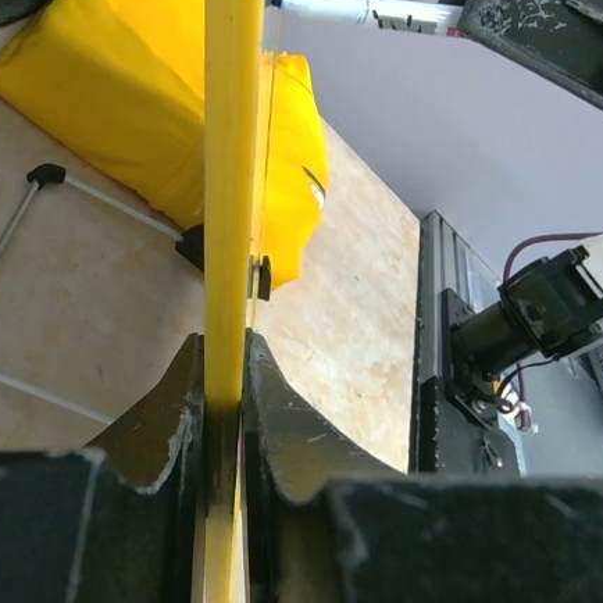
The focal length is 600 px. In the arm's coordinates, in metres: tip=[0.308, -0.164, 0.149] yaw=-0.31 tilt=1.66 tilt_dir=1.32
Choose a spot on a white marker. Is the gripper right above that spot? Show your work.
White marker: at (386, 13)
Where the gripper would land: (6, 537)
Error right in the image ≈ 0.020 m
Error up in the image ≈ 0.108 m
Image right, in the arm's axes = (cos(yaw), sin(yaw)) = (cos(-0.31), sin(-0.31)) = (0.952, -0.305)
Image up, in the arm's axes = (-sin(yaw), cos(yaw)) = (0.305, 0.952)
Move = error right × image right + error up × image up = 0.020 × (0.952, -0.305) + 0.108 × (0.305, 0.952) = (0.052, 0.097) m
New position = tip + move = (0.308, -0.164) + (0.052, 0.097) = (0.360, -0.067) m
Distance to move = √(0.052² + 0.097²) = 0.110 m
Lined up (within 0.02 m)? 0.110 ≥ 0.02, so no
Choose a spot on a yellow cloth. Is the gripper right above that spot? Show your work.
Yellow cloth: at (100, 68)
Where the gripper would land: (6, 537)
Error right in the image ≈ -0.034 m, ignoring height (the point only appears right of the landing spot because of the viewpoint)
Error up in the image ≈ 0.259 m
Image right, in the arm's axes = (cos(yaw), sin(yaw)) = (cos(-0.31), sin(-0.31)) = (0.952, -0.305)
Image up, in the arm's axes = (-sin(yaw), cos(yaw)) = (0.305, 0.952)
Move = error right × image right + error up × image up = -0.034 × (0.952, -0.305) + 0.259 × (0.305, 0.952) = (0.047, 0.257) m
New position = tip + move = (0.308, -0.164) + (0.047, 0.257) = (0.355, 0.093) m
Distance to move = √(0.047² + 0.257²) = 0.261 m
Lined up (within 0.02 m)? 0.261 ≥ 0.02, so no
